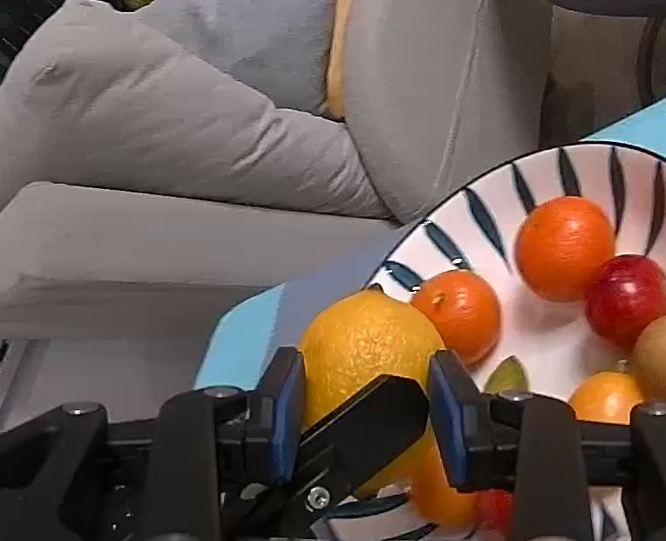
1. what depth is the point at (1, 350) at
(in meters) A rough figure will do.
1.04
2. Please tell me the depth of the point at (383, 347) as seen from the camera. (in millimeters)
169
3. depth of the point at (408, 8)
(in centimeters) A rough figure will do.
71
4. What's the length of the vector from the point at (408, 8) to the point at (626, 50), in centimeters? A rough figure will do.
62
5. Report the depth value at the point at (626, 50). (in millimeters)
1096
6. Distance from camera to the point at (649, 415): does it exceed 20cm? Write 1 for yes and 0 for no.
0
